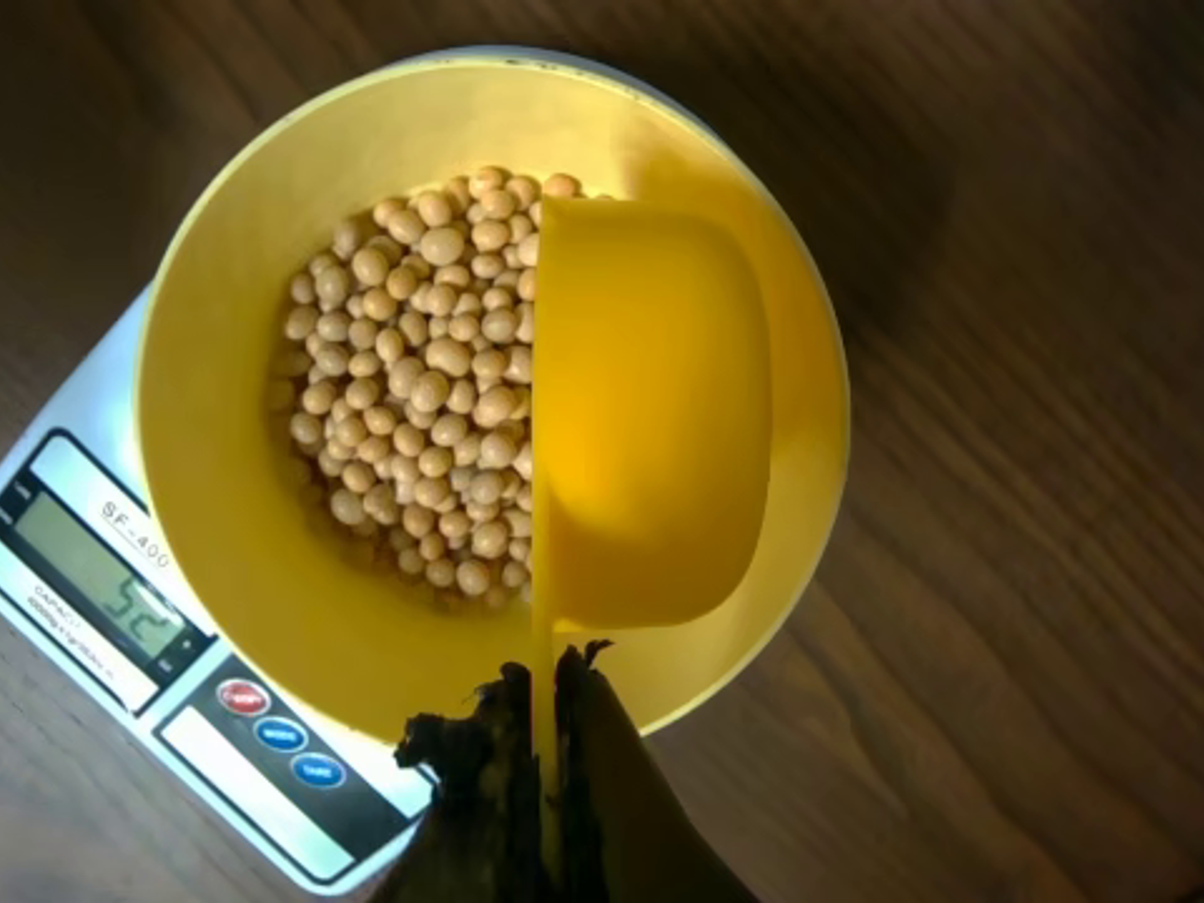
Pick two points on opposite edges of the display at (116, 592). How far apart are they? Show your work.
Actual span: about 5.0 cm
Edges: (29, 510), (168, 640)
Span in pixels = sqrt((168 - 29)^2 + (640 - 510)^2) = 190 px
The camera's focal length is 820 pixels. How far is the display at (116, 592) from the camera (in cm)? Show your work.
Distance from the camera = focal length * actual span / span in pixels = 820 * 5.0 / 190 = 21.6 cm
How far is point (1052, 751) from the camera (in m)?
0.226
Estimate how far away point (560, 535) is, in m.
0.097
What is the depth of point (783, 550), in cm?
13.9
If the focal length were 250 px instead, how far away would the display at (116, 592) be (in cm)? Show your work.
Distance from the camera = focal length * actual span / span in pixels = 250 * 5.0 / 190 = 6.6 cm
